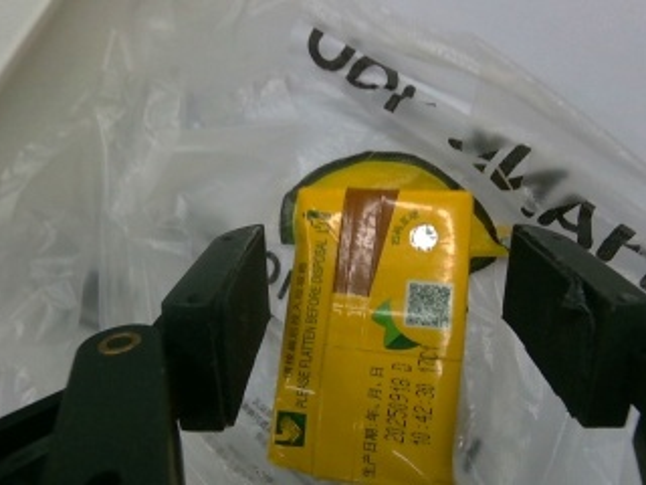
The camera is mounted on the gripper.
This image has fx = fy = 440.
Tell me the distance from the viewpoint to the bag at (138, 152). Answer in a sentence.
It's about 203 millimeters away.
In this image, which is closer: the spot at (317, 376) or the spot at (5, 31)? Tell me briefly.
The spot at (317, 376).
Please identify which of the spot at (172, 164) and the spot at (326, 409) is nearest the camera. Answer in a sentence.
It's the spot at (326, 409).
How far is the spot at (317, 376) from the spot at (386, 136)? Answer in a sentence.
I'd say 146 millimeters.
How far does the camera sit from the spot at (445, 389)? Answer in a sentence.
It's about 88 millimeters away.
depth from camera for the spot at (340, 41)
Tell me briefly.
Looks like 227 millimeters.
In this picture, how far from the camera is the spot at (386, 136)? Answer in a sentence.
The camera is 212 millimeters from the spot at (386, 136).
